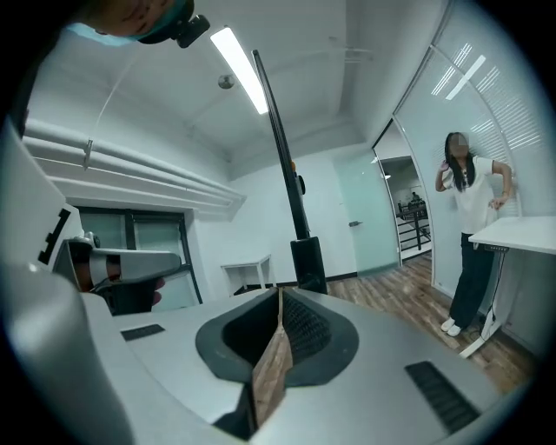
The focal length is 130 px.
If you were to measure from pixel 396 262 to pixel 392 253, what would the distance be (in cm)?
21.0

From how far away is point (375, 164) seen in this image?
2.057 meters

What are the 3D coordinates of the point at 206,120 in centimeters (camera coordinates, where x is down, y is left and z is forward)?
(-190.2, 135.8, 188.3)

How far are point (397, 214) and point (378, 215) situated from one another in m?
0.535

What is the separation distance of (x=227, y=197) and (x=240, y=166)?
0.913 metres

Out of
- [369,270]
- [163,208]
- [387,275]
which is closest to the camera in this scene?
[163,208]

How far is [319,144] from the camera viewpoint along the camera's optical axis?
2462mm

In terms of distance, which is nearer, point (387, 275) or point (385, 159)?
point (387, 275)

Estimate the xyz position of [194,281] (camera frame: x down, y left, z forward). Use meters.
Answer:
(0.999, 1.454, 1.900)

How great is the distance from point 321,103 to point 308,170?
5.111ft

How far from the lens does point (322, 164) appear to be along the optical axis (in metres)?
2.362

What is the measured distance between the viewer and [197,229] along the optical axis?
1931mm

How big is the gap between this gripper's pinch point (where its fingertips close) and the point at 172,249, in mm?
2372

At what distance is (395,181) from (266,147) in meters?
2.962

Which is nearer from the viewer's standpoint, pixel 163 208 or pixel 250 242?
pixel 163 208

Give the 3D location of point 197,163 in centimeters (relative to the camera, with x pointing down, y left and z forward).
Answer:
(-110.9, 154.0, 211.6)

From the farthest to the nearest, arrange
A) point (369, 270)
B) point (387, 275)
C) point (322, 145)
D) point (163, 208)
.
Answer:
point (322, 145) > point (369, 270) > point (387, 275) > point (163, 208)

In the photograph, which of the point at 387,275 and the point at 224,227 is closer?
the point at 387,275

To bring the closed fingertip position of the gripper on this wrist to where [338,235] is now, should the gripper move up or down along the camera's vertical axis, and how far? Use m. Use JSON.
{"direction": "down", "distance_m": 0.175}

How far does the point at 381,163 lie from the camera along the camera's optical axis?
221.8 cm

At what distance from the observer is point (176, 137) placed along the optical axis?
1.668m

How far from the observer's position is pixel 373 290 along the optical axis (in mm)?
1549

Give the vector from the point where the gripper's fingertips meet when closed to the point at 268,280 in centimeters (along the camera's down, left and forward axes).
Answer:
(118.0, 23.8, 255.8)

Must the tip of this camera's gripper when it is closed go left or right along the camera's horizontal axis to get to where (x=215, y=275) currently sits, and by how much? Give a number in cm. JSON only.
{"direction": "left", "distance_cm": 113.1}

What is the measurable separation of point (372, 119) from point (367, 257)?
8.370ft

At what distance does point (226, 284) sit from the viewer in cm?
228.2

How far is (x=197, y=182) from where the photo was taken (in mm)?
1715
